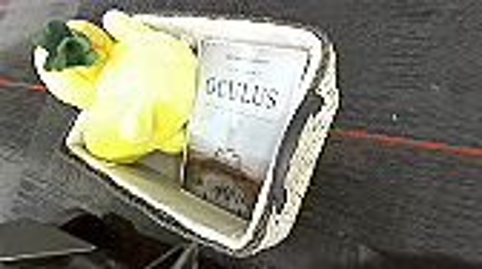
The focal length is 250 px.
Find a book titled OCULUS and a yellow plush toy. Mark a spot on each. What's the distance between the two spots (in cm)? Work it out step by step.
Book titled OCULUS: pixel (251, 72), depth ≈ 35.1 cm
Yellow plush toy: pixel (127, 81), depth ≈ 35.0 cm
Offset in the image plane ≈ 17.3 cm
Depth offset = 35.1 − 35.0 = 0.1 cm
Distance = √(offset in the image plane² + depth offset²) = √(17.3² + 0.1²) = 17.3 cm
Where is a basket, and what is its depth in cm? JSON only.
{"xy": [142, 184], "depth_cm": 39.1}
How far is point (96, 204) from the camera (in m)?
0.605
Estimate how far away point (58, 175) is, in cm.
67.8
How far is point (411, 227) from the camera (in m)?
0.360
